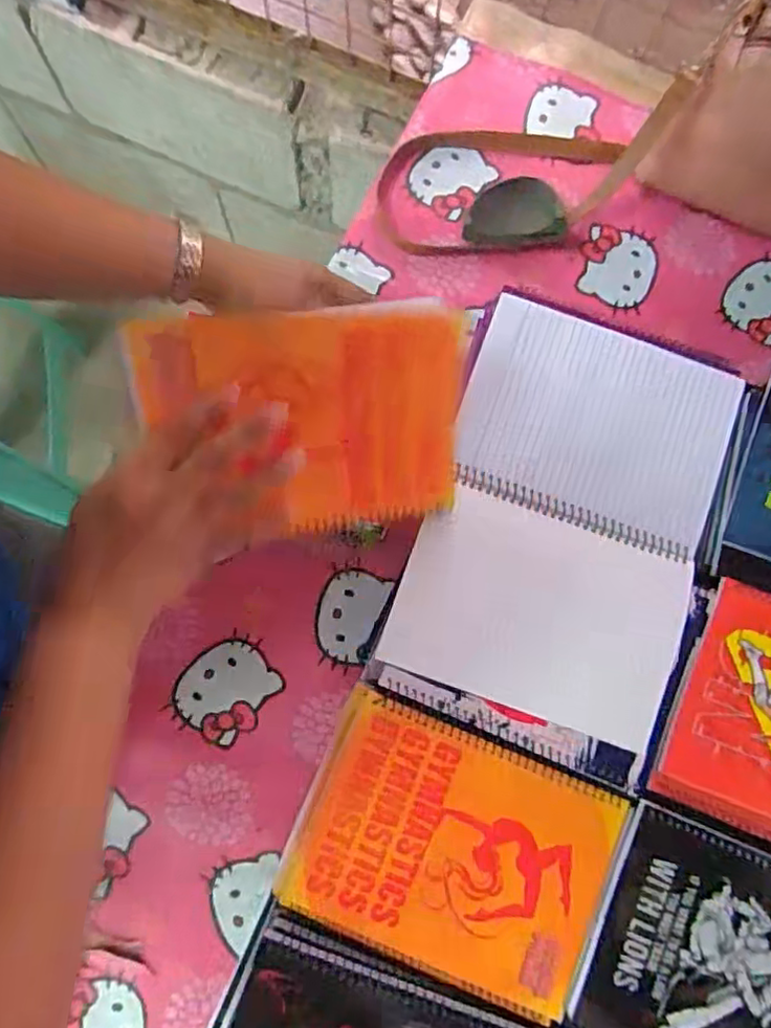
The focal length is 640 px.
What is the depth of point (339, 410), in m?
0.402
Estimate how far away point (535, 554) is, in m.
0.461
